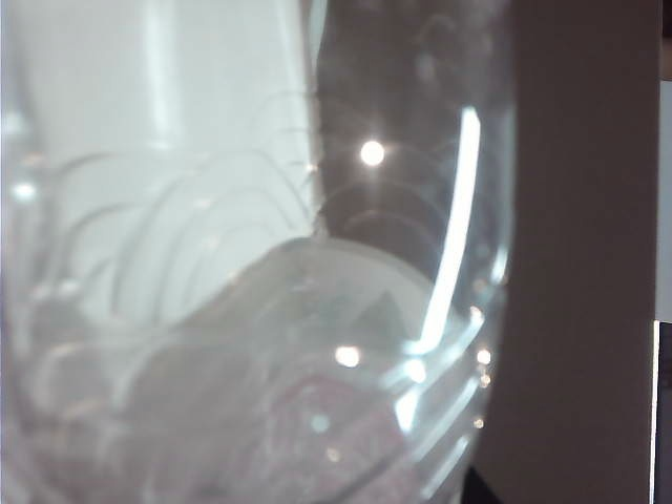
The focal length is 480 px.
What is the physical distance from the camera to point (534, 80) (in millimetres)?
429

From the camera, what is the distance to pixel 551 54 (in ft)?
1.421

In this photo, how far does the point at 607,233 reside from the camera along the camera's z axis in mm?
390

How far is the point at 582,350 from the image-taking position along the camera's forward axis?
37.1 centimetres

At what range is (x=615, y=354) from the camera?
1.209ft

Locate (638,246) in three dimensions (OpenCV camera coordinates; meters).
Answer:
(0.238, -0.003, 0.385)

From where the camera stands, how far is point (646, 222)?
38.9 cm

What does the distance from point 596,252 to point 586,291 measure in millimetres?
33

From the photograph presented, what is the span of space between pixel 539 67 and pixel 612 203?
0.453 feet

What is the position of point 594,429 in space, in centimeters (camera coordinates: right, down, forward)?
(18.8, 13.3, 35.7)

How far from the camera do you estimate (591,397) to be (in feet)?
1.189

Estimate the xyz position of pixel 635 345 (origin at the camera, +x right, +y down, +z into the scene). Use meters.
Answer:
(0.226, 0.073, 0.369)

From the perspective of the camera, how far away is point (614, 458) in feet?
1.153

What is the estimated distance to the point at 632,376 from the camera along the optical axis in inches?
14.31
